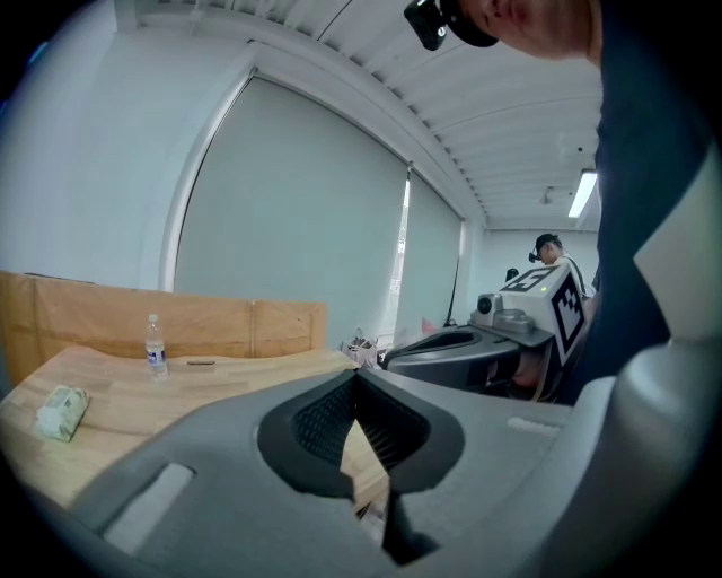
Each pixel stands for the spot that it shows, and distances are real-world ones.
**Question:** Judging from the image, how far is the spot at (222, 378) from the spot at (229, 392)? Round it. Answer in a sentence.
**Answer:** distance from the spot at (222, 378) to the spot at (229, 392) is roughly 0.1 m

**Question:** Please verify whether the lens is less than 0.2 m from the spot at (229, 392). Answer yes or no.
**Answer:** No

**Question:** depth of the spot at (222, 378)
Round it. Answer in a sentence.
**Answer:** The range from the camera to the spot at (222, 378) is 0.5 m.

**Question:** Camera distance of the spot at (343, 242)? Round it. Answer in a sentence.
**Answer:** The spot at (343, 242) is at a depth of 1.4 m.

